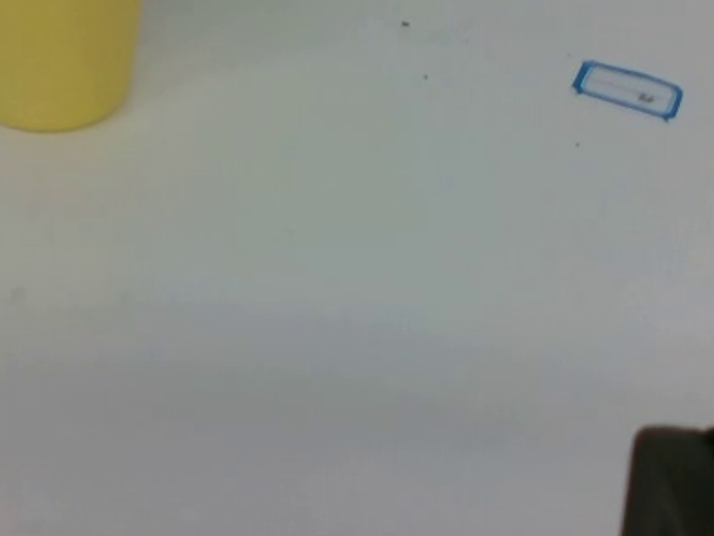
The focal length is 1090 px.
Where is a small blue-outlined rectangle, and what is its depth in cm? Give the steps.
Position in the image: (630, 91)
Opposite edges: (578, 73), (679, 104)
Apparent span = sqrt((679 - 578)^2 + (104 - 73)^2) = 106 px
True span ≈ 3.9 cm
Distance from the camera = focal length * true span / apparent span = 1090 * 3.9 / 106 = 40.1 cm
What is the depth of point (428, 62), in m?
0.423
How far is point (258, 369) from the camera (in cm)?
30.7
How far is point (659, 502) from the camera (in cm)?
10.1
